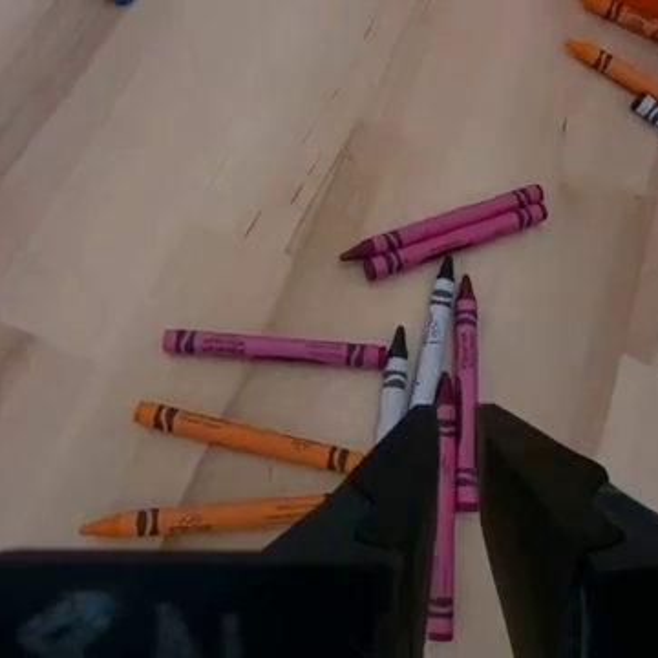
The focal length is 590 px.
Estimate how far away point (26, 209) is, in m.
0.22
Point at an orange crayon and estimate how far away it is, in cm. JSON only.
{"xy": [587, 53], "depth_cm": 28.5}
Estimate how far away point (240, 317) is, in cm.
22.3
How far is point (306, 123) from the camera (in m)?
0.25
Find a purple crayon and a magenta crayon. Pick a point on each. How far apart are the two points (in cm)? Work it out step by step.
Purple crayon: at (201, 344), depth ≈ 21.2 cm
Magenta crayon: at (523, 198), depth ≈ 25.0 cm
Offset across the image ≈ 13.7 cm
Depth offset = 25.0 − 21.2 = 3.8 cm
Distance = √(offset across the image² + depth offset²) = √(13.7² + 3.8²) = 14.2 cm
